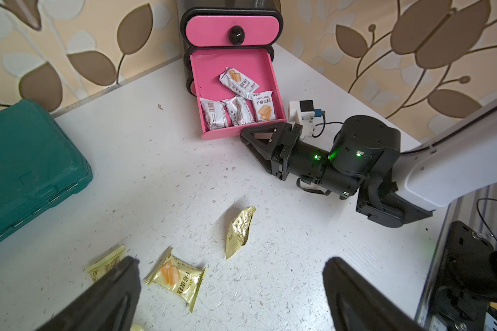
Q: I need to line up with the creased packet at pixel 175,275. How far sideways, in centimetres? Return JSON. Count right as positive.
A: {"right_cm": -8.4}
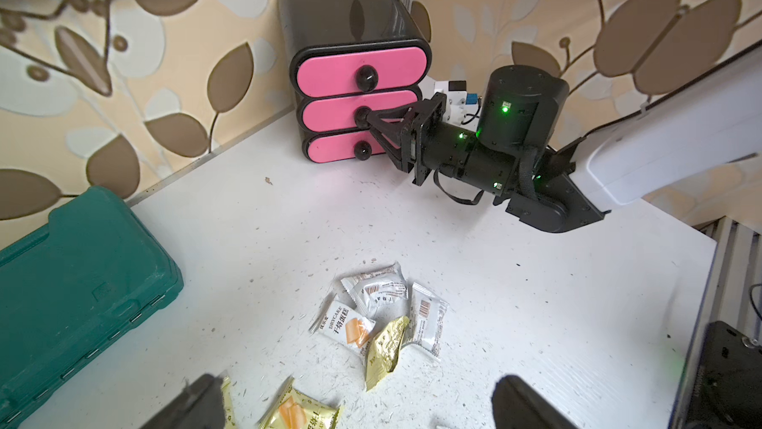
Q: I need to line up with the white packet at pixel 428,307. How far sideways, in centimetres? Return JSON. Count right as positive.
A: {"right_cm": 8.6}
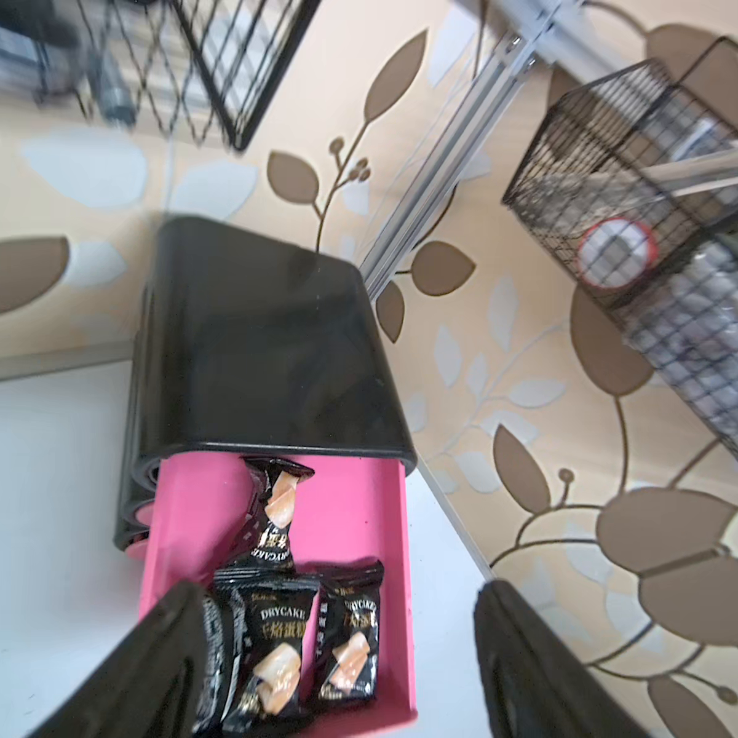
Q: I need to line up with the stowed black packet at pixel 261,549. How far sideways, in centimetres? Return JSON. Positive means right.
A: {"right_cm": -4.9}
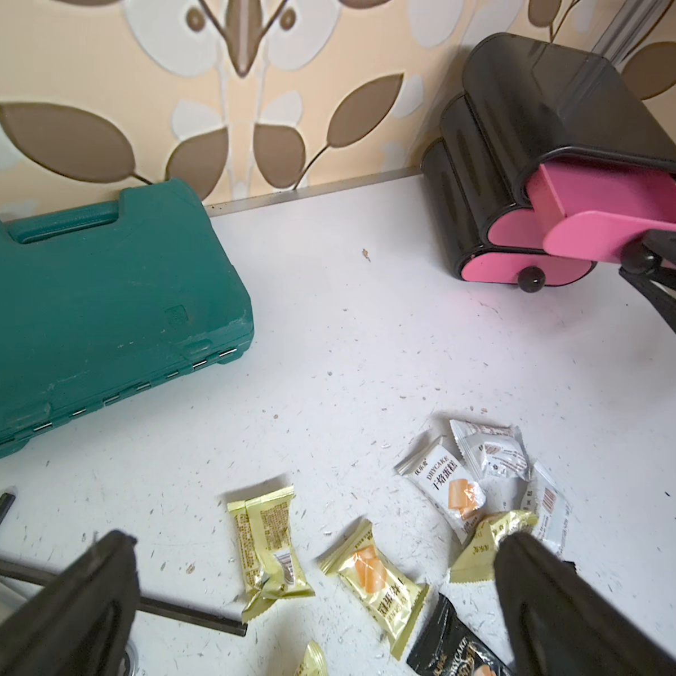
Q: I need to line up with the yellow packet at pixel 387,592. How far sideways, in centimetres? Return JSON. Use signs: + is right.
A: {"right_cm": 5.2}
